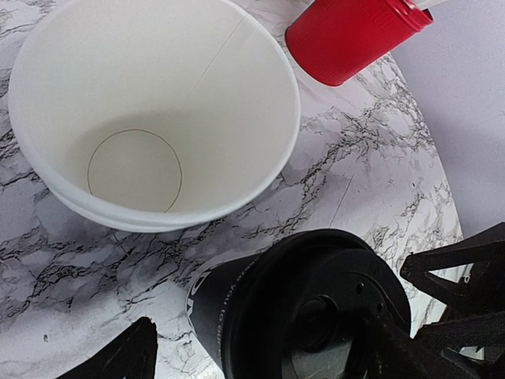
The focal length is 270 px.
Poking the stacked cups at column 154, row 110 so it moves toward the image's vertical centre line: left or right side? Left
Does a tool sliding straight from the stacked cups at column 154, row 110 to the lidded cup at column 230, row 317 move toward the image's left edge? No
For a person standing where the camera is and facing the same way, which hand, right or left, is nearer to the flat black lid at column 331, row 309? Right
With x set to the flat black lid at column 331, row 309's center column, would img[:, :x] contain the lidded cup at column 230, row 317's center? Yes
